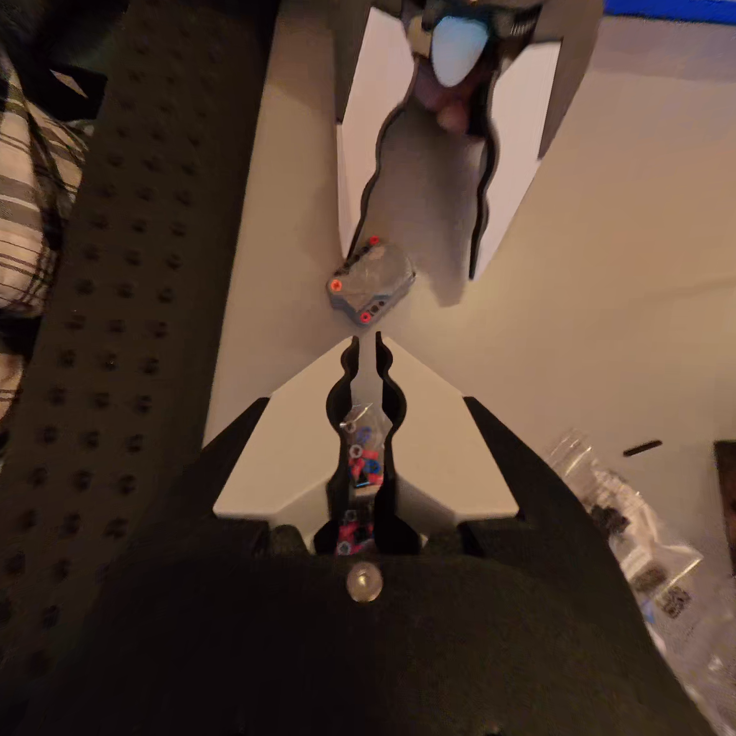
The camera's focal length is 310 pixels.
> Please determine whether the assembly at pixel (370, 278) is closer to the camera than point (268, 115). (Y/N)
Y.
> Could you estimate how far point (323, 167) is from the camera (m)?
0.222 m from the camera.
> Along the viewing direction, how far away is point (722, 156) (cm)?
22.8 cm or so.
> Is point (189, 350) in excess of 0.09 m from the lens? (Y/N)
Y.
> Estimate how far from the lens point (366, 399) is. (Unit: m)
Estimated at 0.194 m.
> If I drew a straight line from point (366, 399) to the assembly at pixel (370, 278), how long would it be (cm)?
Roughly 7.4 cm.
